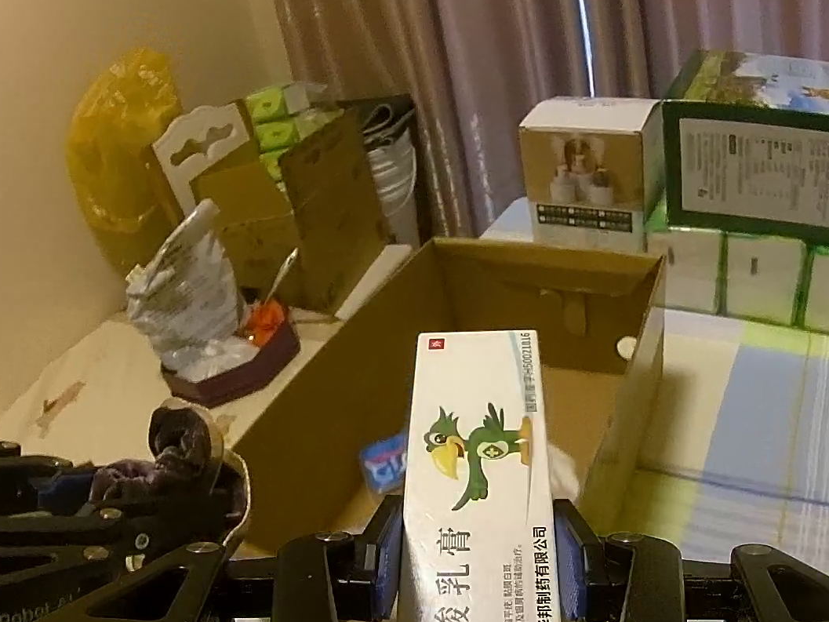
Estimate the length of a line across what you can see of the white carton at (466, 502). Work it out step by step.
Real size ≈ 3.4 cm
Edge pixels: (404, 502), (550, 502)
Size in pixels = 550 - 404 = 146 px
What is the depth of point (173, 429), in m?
0.194
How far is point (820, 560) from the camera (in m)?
0.347
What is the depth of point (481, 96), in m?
1.589
